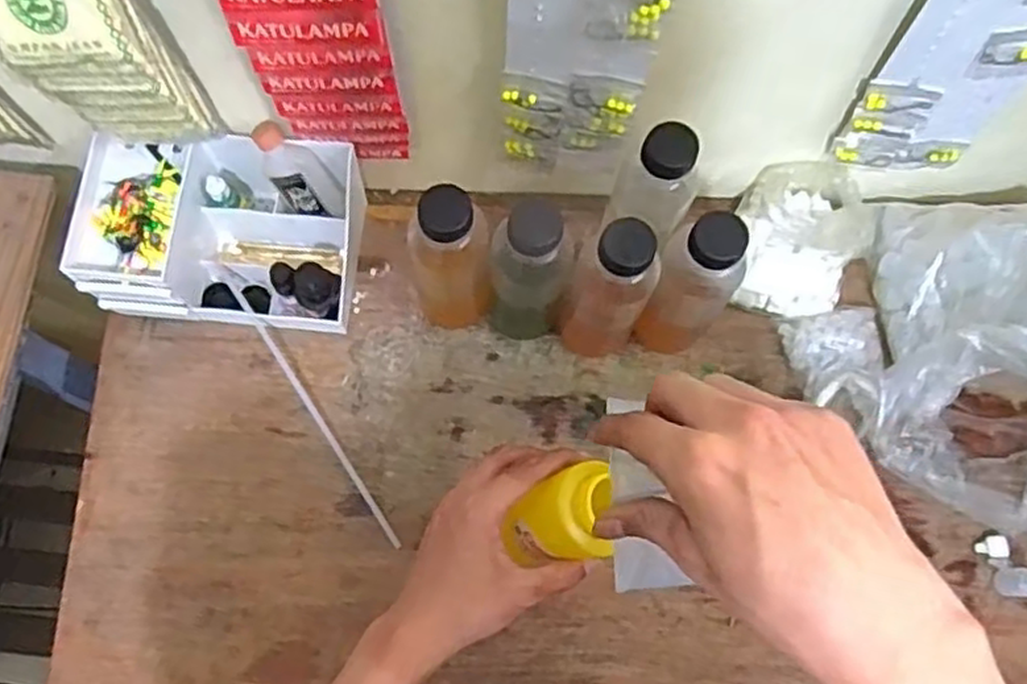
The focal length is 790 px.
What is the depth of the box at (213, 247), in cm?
71.5
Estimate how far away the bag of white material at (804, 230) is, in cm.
71.2
